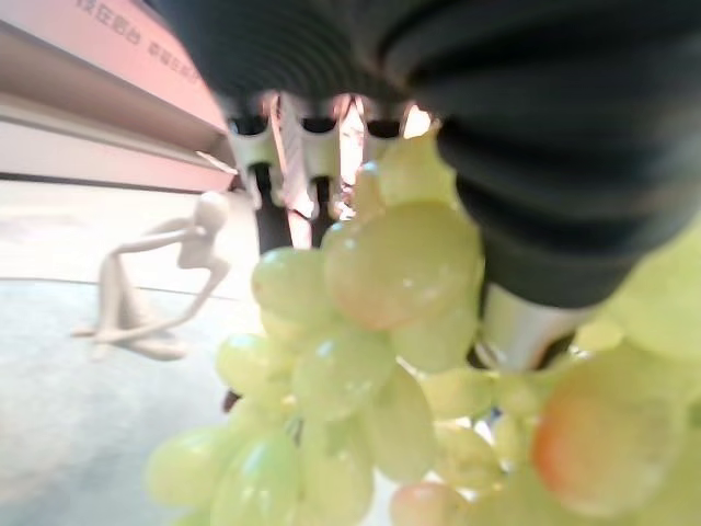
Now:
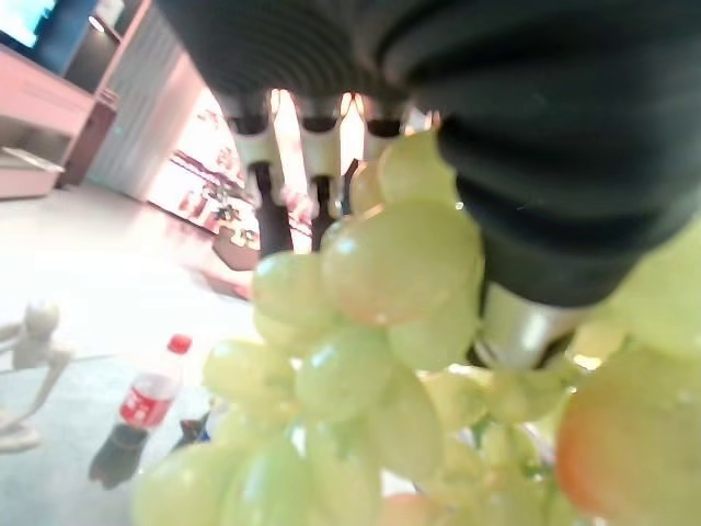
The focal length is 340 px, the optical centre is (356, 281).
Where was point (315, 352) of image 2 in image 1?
moved
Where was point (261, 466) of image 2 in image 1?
moved
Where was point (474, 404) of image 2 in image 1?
moved
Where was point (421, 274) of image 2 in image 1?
moved
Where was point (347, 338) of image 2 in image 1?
moved
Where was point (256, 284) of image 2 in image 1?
moved
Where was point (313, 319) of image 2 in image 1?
moved
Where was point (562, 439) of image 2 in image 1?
moved
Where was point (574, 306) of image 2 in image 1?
on the gripper
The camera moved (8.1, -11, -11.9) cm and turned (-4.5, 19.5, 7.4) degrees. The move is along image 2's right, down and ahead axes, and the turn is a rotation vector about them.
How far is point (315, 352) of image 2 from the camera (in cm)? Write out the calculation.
In image 1: it moved, so can't triangulate
Estimated depth ~ 7.8 cm
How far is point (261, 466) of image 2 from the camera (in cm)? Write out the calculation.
In image 1: it moved, so can't triangulate
Estimated depth ~ 8.0 cm
